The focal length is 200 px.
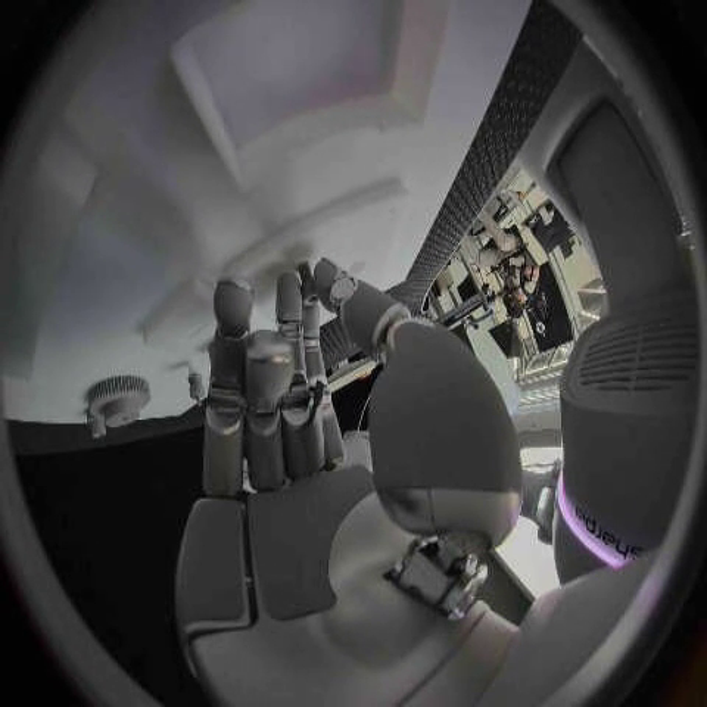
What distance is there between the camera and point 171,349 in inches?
4.44

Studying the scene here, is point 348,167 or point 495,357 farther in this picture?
point 495,357

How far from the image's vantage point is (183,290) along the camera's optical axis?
0.273 ft

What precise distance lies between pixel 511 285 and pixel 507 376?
174.9 cm

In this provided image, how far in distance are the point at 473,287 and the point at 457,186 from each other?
4.261 ft

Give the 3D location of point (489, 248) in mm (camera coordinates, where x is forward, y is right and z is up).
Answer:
(1885, 1685, 1001)

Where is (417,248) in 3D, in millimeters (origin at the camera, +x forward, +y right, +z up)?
(189, 72, 88)

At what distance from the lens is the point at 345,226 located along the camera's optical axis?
0.359 ft

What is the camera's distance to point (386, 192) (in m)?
0.100

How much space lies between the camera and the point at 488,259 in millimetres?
1914

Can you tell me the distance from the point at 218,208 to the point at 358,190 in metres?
0.068

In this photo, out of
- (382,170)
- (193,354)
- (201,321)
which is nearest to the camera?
(382,170)

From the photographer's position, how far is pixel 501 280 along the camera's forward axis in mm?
1979

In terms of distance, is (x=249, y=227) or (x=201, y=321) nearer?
(x=249, y=227)

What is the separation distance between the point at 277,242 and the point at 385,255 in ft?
0.343

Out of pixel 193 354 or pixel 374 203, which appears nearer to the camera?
pixel 374 203

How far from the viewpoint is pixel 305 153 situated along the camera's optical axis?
62 millimetres

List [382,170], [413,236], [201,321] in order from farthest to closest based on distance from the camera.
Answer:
[413,236] → [201,321] → [382,170]

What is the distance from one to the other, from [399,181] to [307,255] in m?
0.067

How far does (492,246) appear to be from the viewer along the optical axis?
6.145 ft

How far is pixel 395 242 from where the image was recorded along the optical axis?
6.18 inches

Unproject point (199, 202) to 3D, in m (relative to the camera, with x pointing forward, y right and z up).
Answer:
(0.055, -0.058, 0.047)

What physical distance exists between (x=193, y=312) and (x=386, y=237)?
144mm
